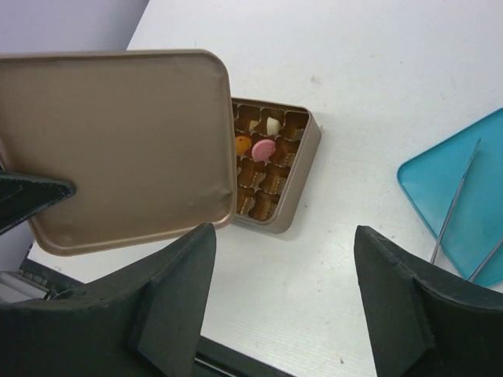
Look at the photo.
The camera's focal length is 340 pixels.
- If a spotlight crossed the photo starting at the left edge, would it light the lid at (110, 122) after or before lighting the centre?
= before
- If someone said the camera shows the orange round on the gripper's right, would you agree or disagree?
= disagree
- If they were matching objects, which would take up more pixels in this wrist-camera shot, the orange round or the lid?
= the lid
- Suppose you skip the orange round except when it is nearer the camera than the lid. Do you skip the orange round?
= yes
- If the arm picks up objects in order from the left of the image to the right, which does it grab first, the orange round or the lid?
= the lid
